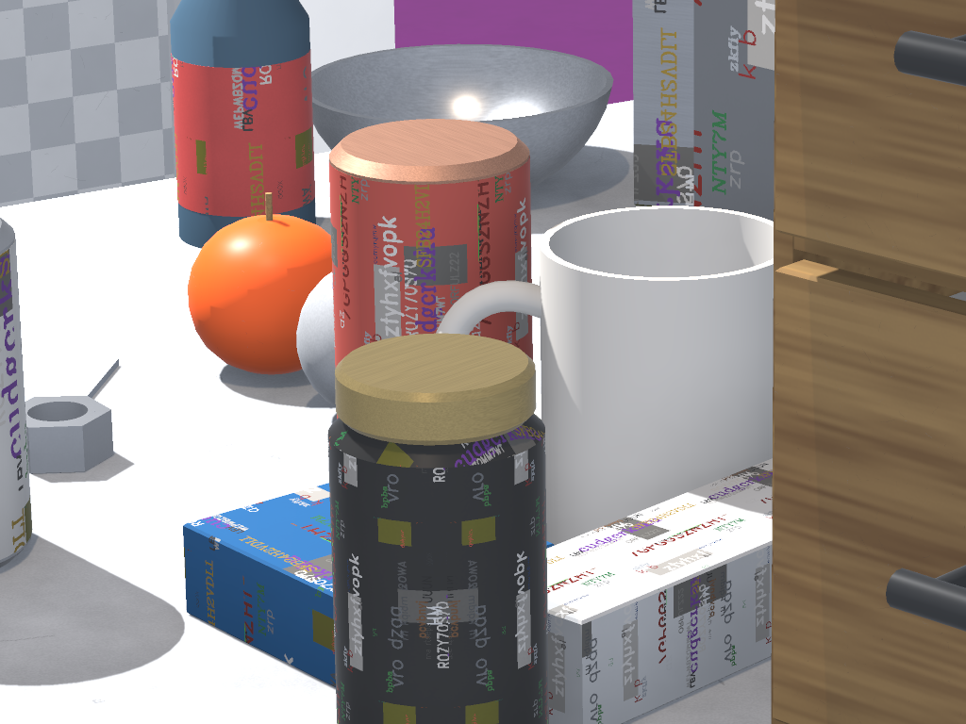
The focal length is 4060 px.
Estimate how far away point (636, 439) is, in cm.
127.2
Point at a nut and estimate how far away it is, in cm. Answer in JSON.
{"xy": [67, 434], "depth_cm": 138.7}
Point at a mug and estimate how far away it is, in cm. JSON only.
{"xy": [644, 355], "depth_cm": 126.2}
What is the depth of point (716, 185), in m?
1.353
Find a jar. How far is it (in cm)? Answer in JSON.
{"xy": [439, 534], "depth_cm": 110.2}
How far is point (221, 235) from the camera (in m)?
1.475
